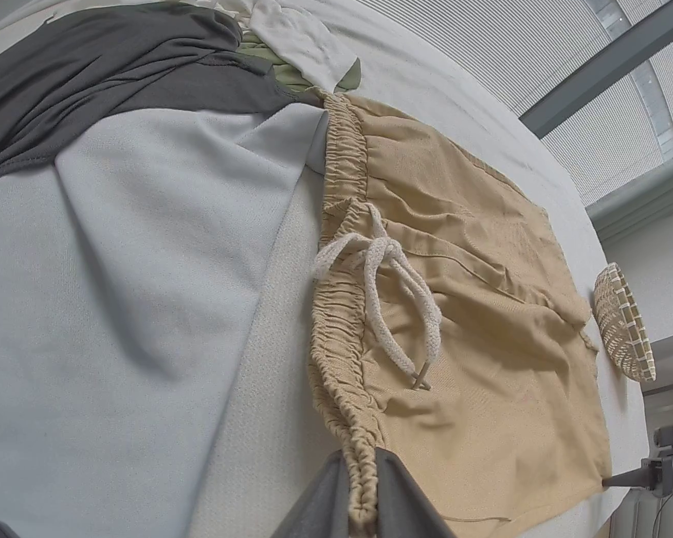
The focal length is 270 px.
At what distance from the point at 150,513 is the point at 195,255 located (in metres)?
0.11

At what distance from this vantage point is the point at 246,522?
0.08 m

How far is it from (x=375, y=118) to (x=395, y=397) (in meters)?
0.20

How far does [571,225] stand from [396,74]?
606 millimetres

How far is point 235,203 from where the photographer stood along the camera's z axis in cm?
14.5

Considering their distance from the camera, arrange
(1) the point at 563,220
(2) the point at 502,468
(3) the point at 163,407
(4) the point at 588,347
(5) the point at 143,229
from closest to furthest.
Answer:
(3) the point at 163,407
(5) the point at 143,229
(2) the point at 502,468
(4) the point at 588,347
(1) the point at 563,220

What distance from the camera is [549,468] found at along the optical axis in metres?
0.15

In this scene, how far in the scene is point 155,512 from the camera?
0.06m

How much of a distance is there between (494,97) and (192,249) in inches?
46.94

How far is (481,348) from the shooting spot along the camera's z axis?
0.588 ft

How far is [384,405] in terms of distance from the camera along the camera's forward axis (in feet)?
0.37

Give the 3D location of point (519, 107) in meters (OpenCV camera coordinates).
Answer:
(0.881, -0.848, 1.069)

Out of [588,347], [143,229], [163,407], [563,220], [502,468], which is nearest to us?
[163,407]

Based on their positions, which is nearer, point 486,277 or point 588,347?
point 486,277

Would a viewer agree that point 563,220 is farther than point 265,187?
Yes

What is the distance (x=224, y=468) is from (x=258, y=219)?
0.427 ft

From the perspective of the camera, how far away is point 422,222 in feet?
0.60

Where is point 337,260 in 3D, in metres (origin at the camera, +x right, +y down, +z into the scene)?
(0.001, -0.005, 0.145)

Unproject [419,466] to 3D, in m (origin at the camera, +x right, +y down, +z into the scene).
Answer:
(0.043, 0.103, 0.111)

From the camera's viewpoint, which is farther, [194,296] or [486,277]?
[486,277]

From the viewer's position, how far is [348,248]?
0.472 feet

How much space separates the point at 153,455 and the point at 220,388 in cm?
4.0

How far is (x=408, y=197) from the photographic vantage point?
184 mm
